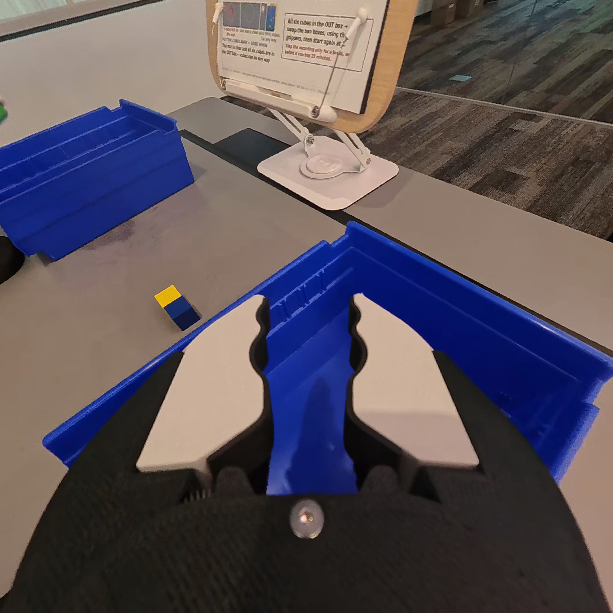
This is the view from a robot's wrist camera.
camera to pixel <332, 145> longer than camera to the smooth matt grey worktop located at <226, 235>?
yes

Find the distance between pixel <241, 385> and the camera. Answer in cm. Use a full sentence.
Pixel <241, 385> appears at a camera distance of 8.1 cm.

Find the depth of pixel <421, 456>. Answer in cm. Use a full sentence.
The range from the camera to pixel <421, 456> is 6.2 cm.

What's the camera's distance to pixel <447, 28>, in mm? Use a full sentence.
From the viewpoint of this photo, pixel <447, 28> is 3660 mm away.

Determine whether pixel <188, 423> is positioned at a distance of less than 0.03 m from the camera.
no

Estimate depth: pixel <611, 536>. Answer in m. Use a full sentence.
From the viewpoint of this photo, pixel <611, 536> is 0.194 m away.

